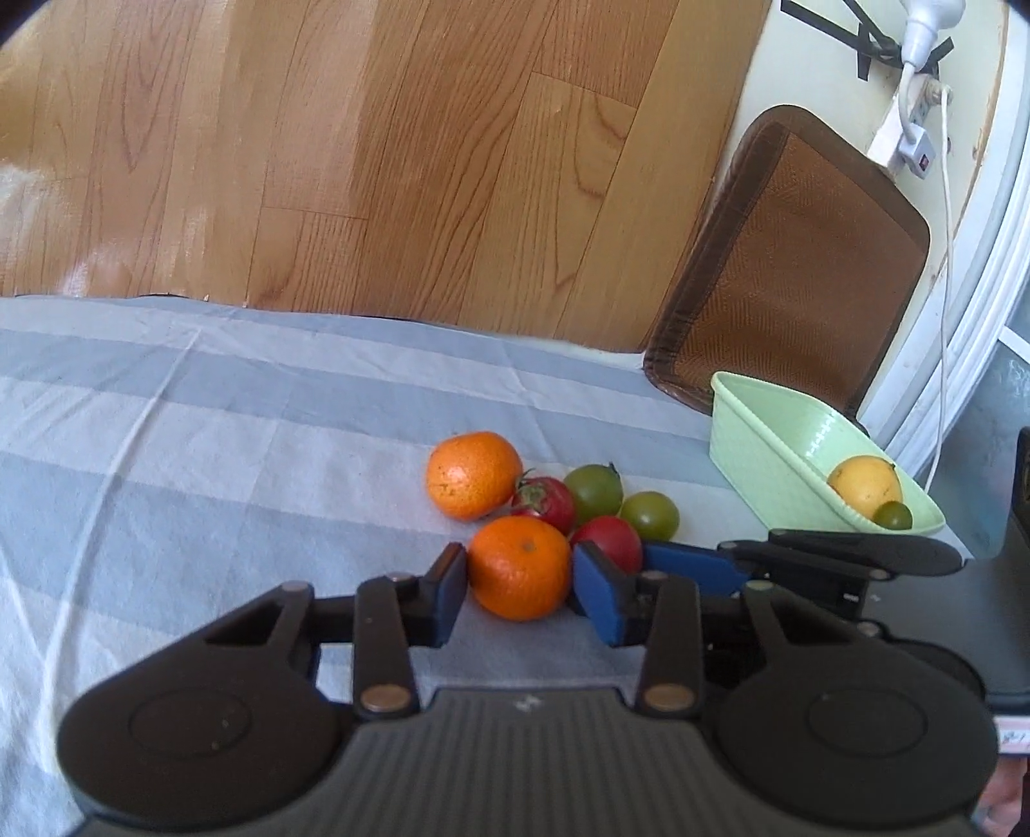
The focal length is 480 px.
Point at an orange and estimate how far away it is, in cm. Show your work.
Pixel: (520, 564)
Edge pixels: (519, 516), (519, 620)
Apparent size = 620 - 516 = 104 px
Actual size ≈ 3.6 cm
Distance = focal length × actual size / apparent size = 480 × 3.6 / 104 = 16.6 cm
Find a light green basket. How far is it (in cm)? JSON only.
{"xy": [777, 443], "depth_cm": 24.6}
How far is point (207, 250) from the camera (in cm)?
29.4
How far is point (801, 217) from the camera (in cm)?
37.0
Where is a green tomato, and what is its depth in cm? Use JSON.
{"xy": [649, 512], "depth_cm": 20.9}
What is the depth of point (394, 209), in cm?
32.3
